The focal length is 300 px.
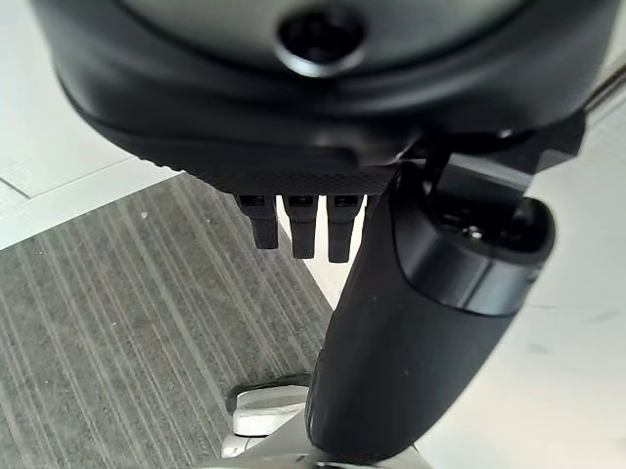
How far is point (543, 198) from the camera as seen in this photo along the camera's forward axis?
11.9cm

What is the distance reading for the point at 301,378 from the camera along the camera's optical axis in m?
0.548

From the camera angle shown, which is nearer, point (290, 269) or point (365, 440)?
point (365, 440)

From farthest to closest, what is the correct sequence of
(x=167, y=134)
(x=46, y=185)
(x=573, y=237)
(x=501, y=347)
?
(x=46, y=185) → (x=501, y=347) → (x=573, y=237) → (x=167, y=134)

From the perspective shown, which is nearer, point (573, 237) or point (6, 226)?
point (573, 237)

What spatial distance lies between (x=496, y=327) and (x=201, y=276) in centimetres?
58.3

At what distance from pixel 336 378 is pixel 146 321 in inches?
22.35

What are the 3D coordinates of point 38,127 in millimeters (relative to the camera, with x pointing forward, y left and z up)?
(402, 398, 164)

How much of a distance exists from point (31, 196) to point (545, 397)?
720mm

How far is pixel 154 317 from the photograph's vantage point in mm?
542

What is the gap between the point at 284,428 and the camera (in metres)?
0.139

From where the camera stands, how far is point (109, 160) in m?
0.515

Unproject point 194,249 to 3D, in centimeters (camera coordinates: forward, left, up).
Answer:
(58.5, 26.2, -0.8)

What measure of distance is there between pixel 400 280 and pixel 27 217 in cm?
71.3

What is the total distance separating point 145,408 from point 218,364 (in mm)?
134

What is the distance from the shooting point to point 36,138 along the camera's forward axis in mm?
412

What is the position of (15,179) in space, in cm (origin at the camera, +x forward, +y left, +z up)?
(44.6, 47.9, 10.2)

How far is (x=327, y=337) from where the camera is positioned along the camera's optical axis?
93 millimetres

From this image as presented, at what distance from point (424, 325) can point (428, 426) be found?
3.9 centimetres

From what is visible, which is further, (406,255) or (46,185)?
(46,185)

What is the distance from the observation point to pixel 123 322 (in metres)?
0.532

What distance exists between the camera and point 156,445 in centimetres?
49.1

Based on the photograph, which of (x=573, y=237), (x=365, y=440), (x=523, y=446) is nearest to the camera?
(x=365, y=440)
